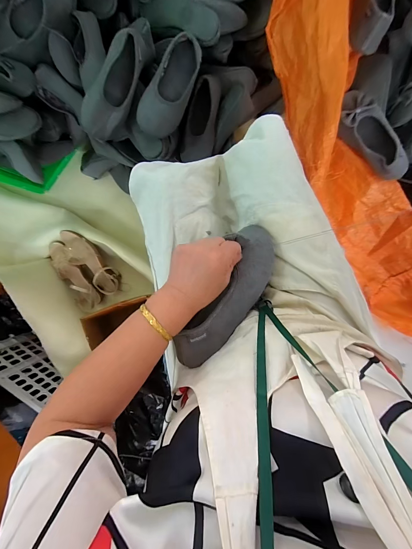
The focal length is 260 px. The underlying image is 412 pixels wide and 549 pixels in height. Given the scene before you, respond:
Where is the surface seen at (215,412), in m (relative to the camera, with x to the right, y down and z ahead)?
(0.009, 0.122, 0.226)

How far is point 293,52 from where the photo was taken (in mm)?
570

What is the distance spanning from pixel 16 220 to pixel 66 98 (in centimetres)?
49.0

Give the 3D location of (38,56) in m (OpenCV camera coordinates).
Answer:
(-0.408, -0.532, 0.627)

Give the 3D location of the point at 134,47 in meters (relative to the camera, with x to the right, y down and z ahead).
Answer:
(-0.154, -0.491, 0.555)

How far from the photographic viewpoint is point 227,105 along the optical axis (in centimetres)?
71.2

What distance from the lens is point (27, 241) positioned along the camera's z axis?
3.032 ft

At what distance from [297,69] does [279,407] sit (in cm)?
69.7

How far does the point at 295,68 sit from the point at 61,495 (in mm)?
814

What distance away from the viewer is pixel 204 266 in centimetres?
32.0

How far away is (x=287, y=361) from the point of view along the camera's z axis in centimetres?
27.9

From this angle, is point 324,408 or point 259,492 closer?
point 259,492

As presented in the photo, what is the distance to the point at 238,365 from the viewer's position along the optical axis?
292 mm

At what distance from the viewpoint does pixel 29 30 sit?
1.998 ft

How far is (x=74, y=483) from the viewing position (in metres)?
0.221

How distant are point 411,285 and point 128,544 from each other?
0.880 m

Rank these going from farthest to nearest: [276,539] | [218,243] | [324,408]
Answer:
[218,243]
[324,408]
[276,539]

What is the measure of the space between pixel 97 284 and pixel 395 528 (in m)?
0.862

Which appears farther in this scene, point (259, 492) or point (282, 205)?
point (282, 205)

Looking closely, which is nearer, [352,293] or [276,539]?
[276,539]

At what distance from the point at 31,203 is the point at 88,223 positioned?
0.221 metres

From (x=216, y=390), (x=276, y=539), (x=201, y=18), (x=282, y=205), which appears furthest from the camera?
(x=201, y=18)

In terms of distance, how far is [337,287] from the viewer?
391mm
